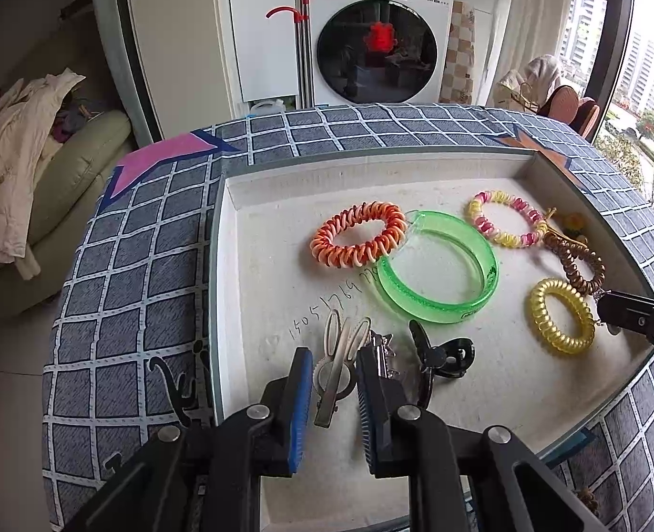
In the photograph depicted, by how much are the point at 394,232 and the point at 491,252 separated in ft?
0.214

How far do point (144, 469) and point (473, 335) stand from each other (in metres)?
0.157

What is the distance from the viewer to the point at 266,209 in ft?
0.692

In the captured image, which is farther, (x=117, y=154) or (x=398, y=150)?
(x=117, y=154)

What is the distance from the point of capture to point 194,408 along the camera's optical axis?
125mm

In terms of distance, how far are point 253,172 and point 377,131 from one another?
0.168 meters

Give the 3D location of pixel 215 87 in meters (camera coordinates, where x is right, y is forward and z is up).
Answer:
(-0.343, 0.733, 0.548)

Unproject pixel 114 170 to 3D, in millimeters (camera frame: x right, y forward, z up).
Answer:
(-266, 284, 123)

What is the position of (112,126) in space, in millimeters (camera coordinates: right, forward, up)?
(-654, 645, 433)

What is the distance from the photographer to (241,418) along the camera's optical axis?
7.1cm

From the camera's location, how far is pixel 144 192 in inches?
9.81

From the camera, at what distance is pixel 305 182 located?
20.7cm

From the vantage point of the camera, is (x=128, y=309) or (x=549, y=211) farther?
(x=549, y=211)

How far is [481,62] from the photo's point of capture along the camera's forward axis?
3.399ft

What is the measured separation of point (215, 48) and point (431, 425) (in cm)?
94.9

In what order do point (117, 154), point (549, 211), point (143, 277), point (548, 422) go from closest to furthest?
point (548, 422) → point (143, 277) → point (549, 211) → point (117, 154)

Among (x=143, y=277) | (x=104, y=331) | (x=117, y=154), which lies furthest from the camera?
(x=117, y=154)

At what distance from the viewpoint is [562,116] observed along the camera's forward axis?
61.3cm

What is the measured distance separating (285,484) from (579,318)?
0.671 feet

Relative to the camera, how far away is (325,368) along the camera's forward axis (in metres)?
0.137

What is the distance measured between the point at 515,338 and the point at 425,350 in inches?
2.53

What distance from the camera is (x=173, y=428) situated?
0.062 metres

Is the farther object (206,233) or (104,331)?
(206,233)
